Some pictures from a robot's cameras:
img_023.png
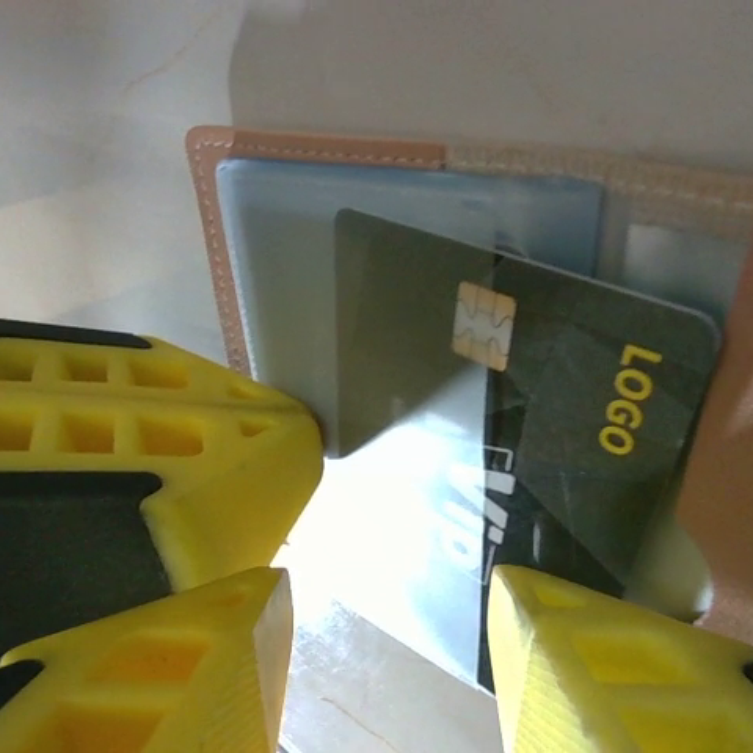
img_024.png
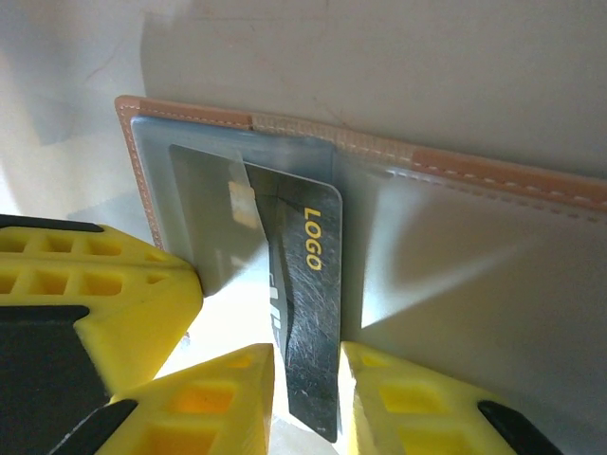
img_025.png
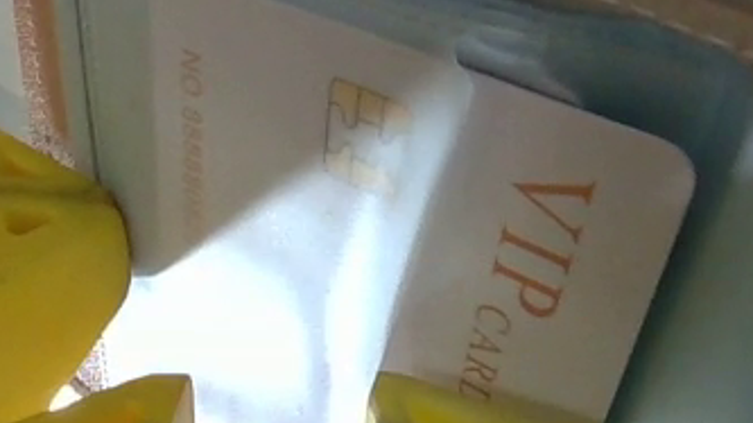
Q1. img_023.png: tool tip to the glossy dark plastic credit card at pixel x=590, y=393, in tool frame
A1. right 25 millimeters, up 36 millimeters and back 1 millimeter

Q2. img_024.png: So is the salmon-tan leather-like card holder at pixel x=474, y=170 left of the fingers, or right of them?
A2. right

